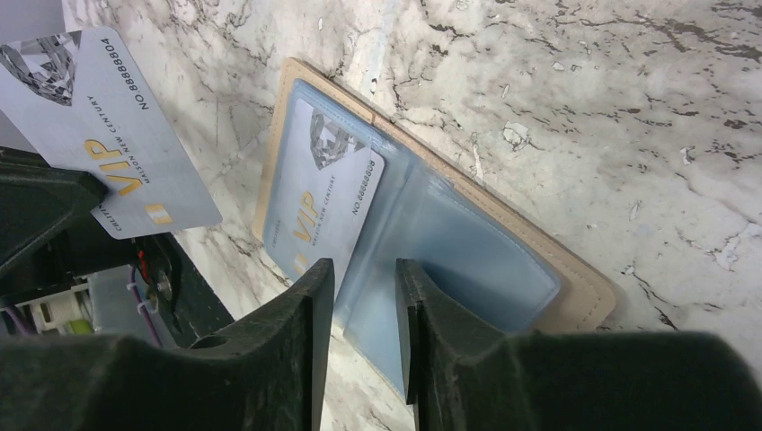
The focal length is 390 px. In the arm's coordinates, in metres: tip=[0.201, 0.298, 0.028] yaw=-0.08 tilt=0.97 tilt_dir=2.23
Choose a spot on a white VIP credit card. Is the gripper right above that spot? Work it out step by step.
White VIP credit card: at (77, 102)
Spot straight below the gripper: (383, 260)
Gap right in the image ≈ -0.073 m
Gap up in the image ≈ 0.060 m
Image right, in the arm's axes = (cos(yaw), sin(yaw)) = (cos(-0.08), sin(-0.08)) = (0.997, -0.080)
Image up, in the arm's axes = (-sin(yaw), cos(yaw)) = (0.080, 0.997)
Move = gap right × image right + gap up × image up = -0.073 × (0.997, -0.080) + 0.060 × (0.080, 0.997) = (-0.068, 0.066) m
Target = tip + move = (0.201, 0.298) + (-0.068, 0.066) = (0.133, 0.364) m
Length of the move = √((-0.068)² + 0.066²) = 0.095 m
Lined up (within 0.02 m)? 0.095 ≥ 0.02, so no
